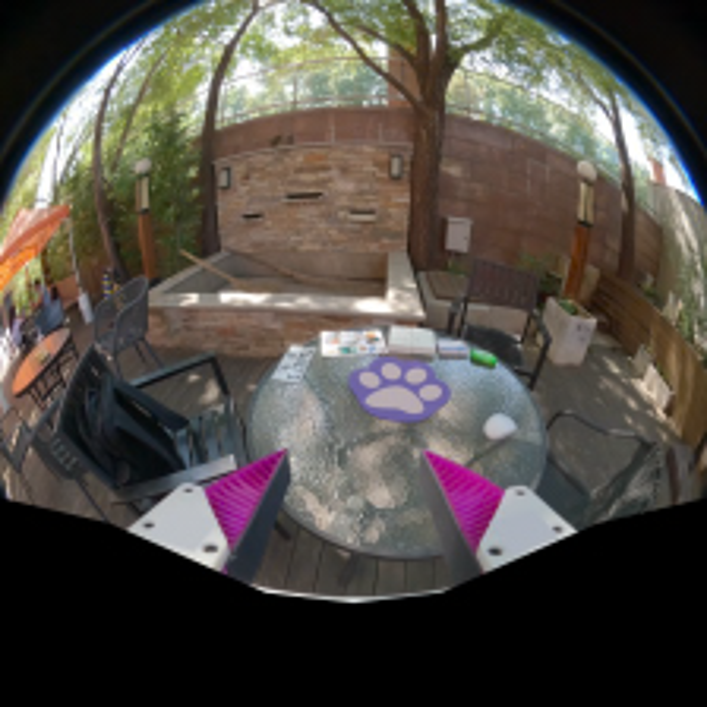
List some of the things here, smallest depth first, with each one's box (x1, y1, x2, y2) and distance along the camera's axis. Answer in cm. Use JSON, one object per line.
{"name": "white computer mouse", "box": [483, 413, 518, 439], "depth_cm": 56.8}
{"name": "purple paw print mat", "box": [347, 357, 451, 423], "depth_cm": 72.6}
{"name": "green object", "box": [470, 350, 496, 369], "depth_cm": 84.3}
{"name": "white box", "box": [388, 325, 436, 357], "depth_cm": 89.3}
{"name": "black metal chair", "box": [448, 259, 552, 388], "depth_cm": 158.1}
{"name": "white planter", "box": [543, 297, 597, 366], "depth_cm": 192.2}
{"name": "white box", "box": [445, 218, 473, 252], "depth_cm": 311.6}

